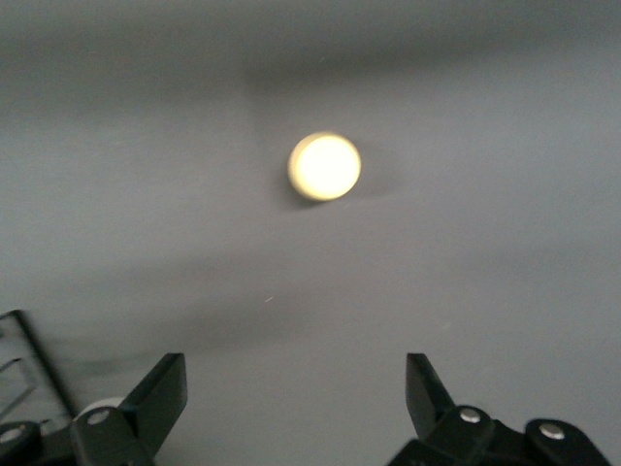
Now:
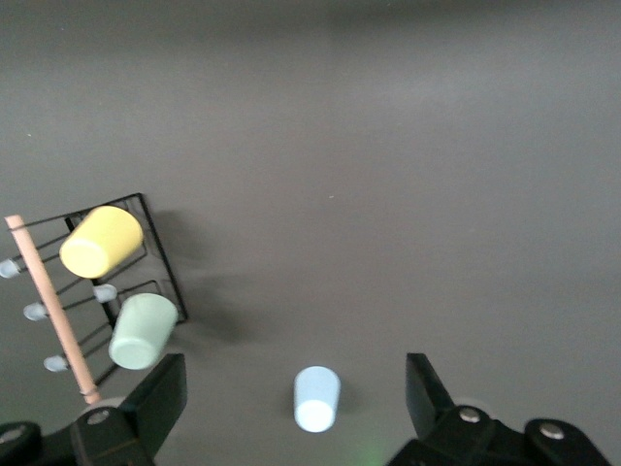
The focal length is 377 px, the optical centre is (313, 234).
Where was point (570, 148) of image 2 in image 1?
[554, 223]
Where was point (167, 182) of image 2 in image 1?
[54, 294]
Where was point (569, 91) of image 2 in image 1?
[548, 157]
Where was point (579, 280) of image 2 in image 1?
[574, 372]
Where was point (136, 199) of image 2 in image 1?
[12, 319]
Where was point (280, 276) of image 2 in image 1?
[213, 397]
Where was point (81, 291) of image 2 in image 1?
out of view
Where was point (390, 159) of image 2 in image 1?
[339, 250]
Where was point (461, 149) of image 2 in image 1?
[425, 233]
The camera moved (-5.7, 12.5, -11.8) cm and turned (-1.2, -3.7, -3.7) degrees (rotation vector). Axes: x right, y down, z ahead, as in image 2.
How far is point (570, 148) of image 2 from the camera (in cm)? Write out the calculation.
In image 1: (554, 223)
Lens distortion: small
Without the rotation = (554, 223) rotated by (1.2, 3.7, 3.7) degrees = (590, 232)
Shift in y = 232 - 148 = 84 px
Pixels from centre = 232 - 234 = -2 px
Depth = (focal length × move down - pixels from centre × move ahead) / shift = (377 × 12.5 - (-2) × (-11.8)) / 84 = (4712.5 - 23.6) / 84 = 4688.9 / 84 = 55.8 cm
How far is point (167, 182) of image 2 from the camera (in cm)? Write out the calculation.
In image 1: (54, 294)
Lens distortion: small
Without the rotation = (54, 294) rotated by (1.2, 3.7, 3.7) degrees = (86, 268)
Shift in y = 268 - 182 = 86 px
Pixels from centre = 268 - 234 = 34 px
Depth = (focal length × move down - pixels from centre × move ahead) / shift = (377 × 12.5 - 34 × (-11.8)) / 86 = (4712.5 - (-401.2)) / 86 = 5113.7 / 86 = 59.5 cm
